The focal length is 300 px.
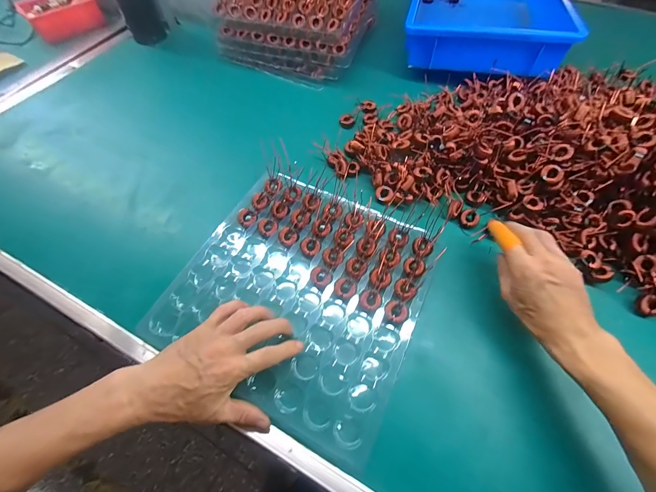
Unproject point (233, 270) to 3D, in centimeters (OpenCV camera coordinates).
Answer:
(-12.6, 3.3, 40.1)

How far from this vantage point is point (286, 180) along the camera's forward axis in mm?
450

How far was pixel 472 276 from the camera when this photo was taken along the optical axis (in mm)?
405

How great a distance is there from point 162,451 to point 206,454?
12.3 centimetres

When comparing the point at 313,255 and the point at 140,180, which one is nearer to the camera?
the point at 313,255

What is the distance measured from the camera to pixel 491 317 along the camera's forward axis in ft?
1.247

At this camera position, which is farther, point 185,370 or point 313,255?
point 313,255

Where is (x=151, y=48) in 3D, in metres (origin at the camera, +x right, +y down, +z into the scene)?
(-0.415, -0.465, 0.702)

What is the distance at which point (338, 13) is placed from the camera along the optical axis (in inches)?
21.74

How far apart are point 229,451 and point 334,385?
0.777m

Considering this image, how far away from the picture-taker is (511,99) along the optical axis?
0.459 meters

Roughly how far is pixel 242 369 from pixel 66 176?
45.9cm

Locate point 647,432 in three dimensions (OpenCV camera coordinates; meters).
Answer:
(0.256, 0.149, 0.243)

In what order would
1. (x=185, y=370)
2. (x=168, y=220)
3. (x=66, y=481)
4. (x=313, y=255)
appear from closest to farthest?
(x=185, y=370) → (x=313, y=255) → (x=168, y=220) → (x=66, y=481)

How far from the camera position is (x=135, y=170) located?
490 millimetres

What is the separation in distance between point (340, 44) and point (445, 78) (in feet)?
0.691

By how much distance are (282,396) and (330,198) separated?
26.2cm

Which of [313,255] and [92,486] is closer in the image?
[313,255]

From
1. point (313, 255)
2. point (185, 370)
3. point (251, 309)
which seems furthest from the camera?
point (313, 255)

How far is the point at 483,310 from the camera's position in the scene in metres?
0.385

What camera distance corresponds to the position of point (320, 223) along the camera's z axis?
42.7cm

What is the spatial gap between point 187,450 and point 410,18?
1211 mm

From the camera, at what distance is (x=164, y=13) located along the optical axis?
702mm
